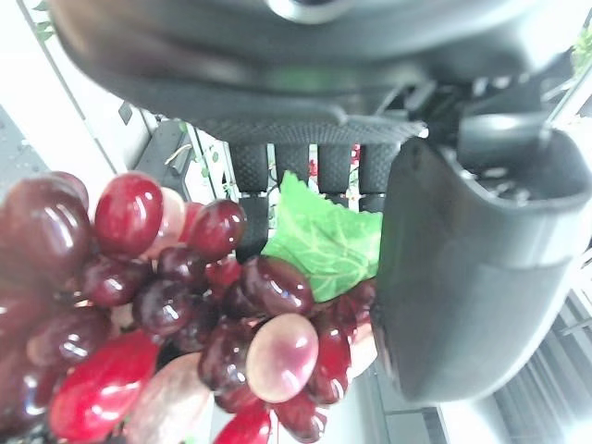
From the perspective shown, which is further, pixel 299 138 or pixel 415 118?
pixel 299 138

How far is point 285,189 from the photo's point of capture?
11.5cm

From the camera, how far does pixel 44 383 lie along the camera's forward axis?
0.087 meters

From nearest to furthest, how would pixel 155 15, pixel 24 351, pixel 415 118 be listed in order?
1. pixel 155 15
2. pixel 415 118
3. pixel 24 351

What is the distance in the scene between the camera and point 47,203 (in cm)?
8.7

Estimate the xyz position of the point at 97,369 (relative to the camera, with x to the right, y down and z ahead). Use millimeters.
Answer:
(-68, 45, 90)

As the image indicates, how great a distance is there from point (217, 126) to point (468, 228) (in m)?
0.063

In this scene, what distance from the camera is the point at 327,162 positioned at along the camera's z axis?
135 millimetres

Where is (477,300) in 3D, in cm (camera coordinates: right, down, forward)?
(3.6, 1.5, 6.0)

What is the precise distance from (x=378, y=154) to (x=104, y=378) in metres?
0.132

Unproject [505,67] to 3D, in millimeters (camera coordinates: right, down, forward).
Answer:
(34, -28, 48)

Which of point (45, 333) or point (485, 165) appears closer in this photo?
point (485, 165)

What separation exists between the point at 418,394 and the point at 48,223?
0.398ft

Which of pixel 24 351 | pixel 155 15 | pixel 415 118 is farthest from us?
pixel 24 351

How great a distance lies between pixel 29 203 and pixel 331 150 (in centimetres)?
10.9

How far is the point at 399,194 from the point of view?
0.229 feet

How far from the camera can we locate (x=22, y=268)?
8.9 cm

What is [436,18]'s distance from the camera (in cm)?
4.2

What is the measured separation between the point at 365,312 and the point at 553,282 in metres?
0.064

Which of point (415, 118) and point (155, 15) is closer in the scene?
point (155, 15)

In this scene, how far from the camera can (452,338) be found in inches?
2.61

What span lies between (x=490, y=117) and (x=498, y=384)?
0.067m

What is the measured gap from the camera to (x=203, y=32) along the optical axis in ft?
0.145
